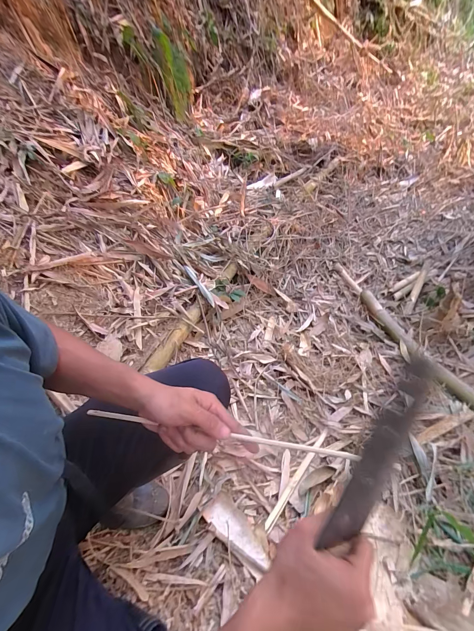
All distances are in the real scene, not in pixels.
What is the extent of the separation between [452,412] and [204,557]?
94.4cm

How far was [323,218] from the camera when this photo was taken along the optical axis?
6.360ft

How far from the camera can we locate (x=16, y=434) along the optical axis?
0.235 meters

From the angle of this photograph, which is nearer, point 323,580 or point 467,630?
point 323,580

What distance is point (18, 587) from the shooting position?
25.3 cm

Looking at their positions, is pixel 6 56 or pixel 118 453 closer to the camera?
pixel 118 453

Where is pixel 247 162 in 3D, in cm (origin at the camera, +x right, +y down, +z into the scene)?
(8.3, -123.1, 226.2)

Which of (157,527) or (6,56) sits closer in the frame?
(157,527)

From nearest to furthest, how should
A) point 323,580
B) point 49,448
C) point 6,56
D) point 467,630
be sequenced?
point 323,580 → point 49,448 → point 467,630 → point 6,56

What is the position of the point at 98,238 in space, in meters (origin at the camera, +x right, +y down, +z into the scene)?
(-0.530, -0.296, 1.080)

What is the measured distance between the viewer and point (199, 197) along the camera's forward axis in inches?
66.64

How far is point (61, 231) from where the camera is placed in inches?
40.28

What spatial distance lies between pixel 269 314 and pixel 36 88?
1543 mm

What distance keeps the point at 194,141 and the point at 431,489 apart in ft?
7.629

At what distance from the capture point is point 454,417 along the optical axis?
996 millimetres

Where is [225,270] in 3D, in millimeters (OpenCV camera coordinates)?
(-53, -216, 1353)

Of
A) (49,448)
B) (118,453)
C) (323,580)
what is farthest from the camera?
(118,453)

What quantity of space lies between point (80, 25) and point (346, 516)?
2.486 m

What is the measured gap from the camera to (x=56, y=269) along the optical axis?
3.021 ft

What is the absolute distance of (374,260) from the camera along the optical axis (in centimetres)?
188.6

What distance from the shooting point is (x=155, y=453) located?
1.787 feet

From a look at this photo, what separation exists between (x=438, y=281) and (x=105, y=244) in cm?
183.4

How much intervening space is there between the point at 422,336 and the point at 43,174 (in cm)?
176.4
